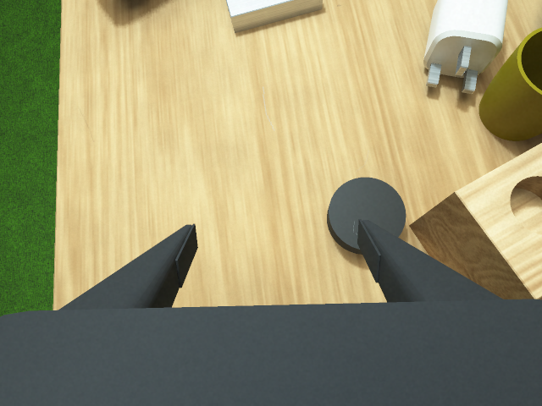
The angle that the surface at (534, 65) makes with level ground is 86 deg.
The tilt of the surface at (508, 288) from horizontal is 90 deg.
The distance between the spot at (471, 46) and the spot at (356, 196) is 0.11 m.
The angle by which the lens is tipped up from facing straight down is 17 deg.
